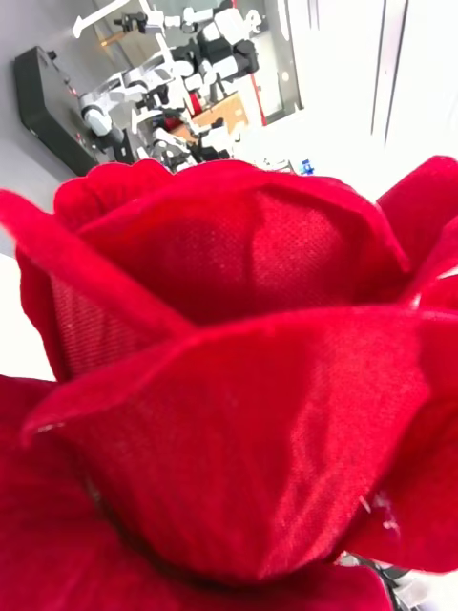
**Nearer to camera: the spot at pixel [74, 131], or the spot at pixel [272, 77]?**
spot at pixel [74, 131]

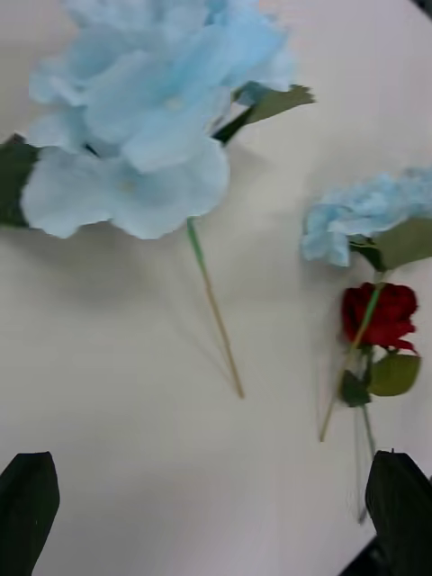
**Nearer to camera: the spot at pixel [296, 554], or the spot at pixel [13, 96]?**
spot at pixel [13, 96]

